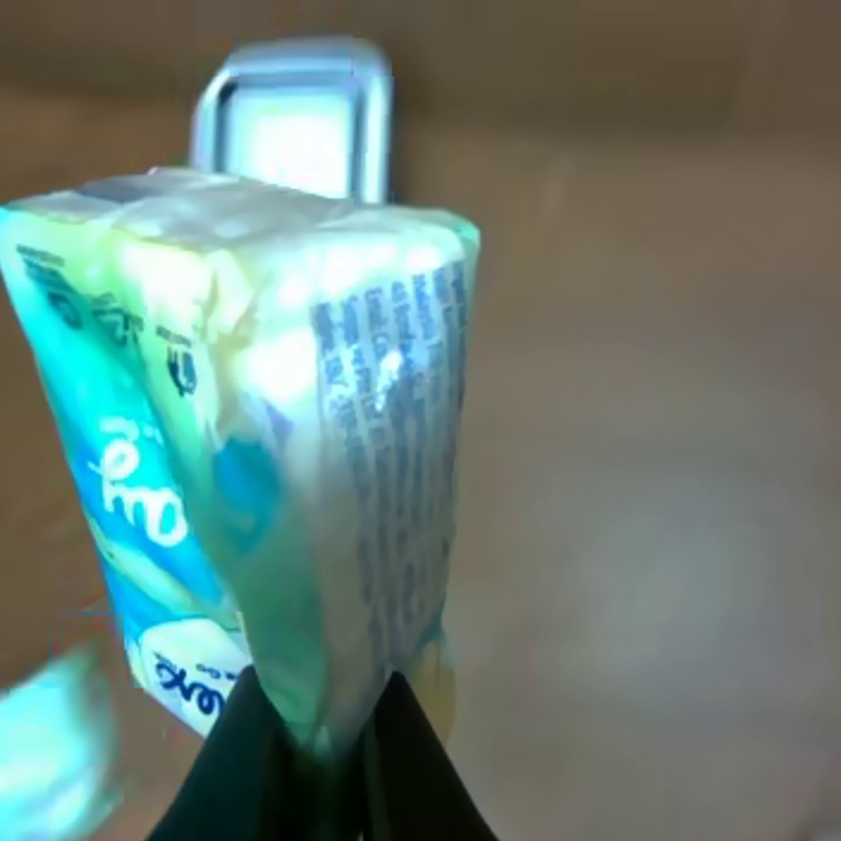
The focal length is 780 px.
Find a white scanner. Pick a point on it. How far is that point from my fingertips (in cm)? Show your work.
Where the fingertips would meet: pixel (345, 711), depth ≈ 9.5 cm
White scanner: pixel (295, 108), depth ≈ 34.7 cm
Forward = object depth - fingertip depth = 34.7 - 9.5 = 25.2 cm
Right of the fingertips ≈ -2.3 cm
Down from the fingertips ≈ -17.7 cm
Total distance = √(forward² + right² + down²) = √(25.2² + (-2.3)² + (-17.7)²) = 30.9 cm
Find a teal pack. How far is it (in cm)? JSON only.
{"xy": [271, 431], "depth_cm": 6.7}
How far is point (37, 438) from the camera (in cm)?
42.8
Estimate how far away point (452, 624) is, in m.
0.354
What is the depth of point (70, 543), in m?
0.407
